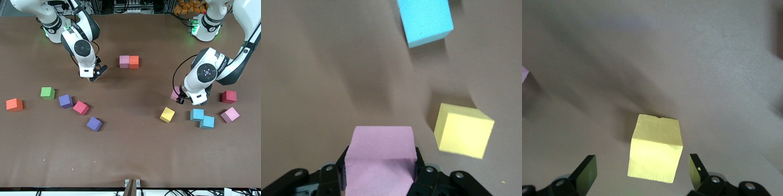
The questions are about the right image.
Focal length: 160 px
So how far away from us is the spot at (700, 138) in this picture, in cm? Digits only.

24.2

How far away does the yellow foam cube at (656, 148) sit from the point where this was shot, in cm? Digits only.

18.3

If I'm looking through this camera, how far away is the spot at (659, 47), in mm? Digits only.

197

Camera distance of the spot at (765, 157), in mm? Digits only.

248

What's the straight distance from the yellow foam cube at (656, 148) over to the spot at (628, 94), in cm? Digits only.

8.3

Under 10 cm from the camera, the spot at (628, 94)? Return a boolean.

False

